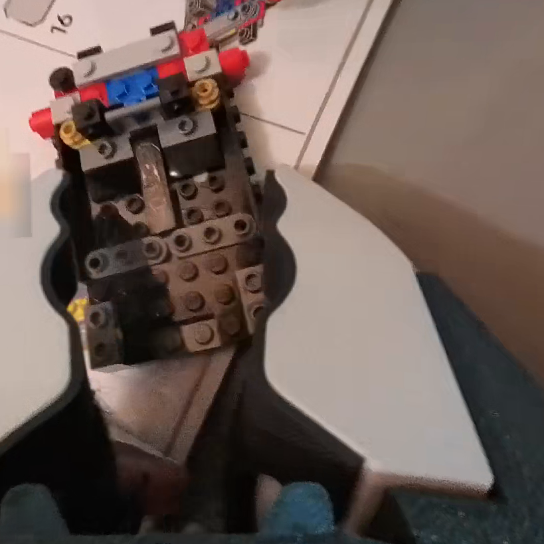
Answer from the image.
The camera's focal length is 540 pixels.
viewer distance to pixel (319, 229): 106 millimetres
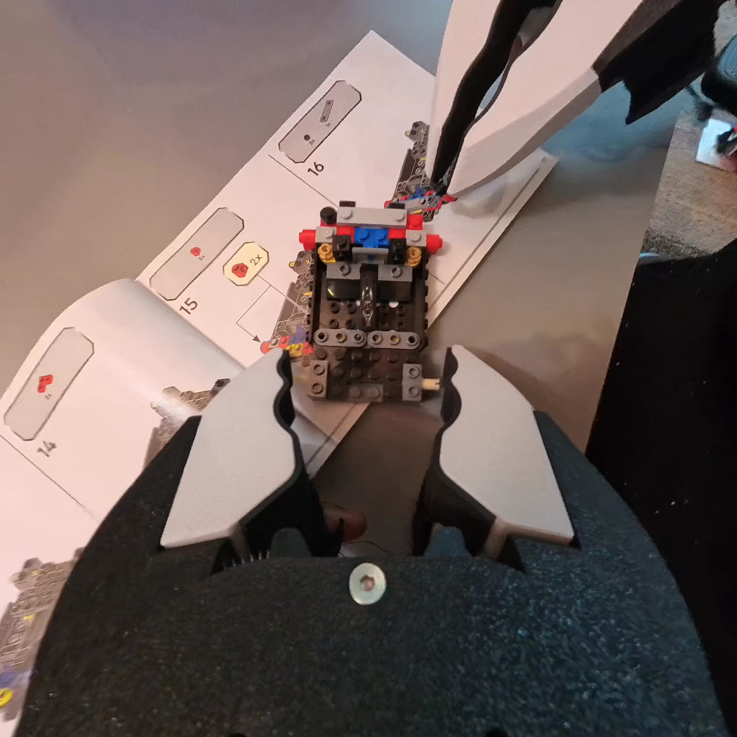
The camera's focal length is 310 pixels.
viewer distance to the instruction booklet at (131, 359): 134 millimetres
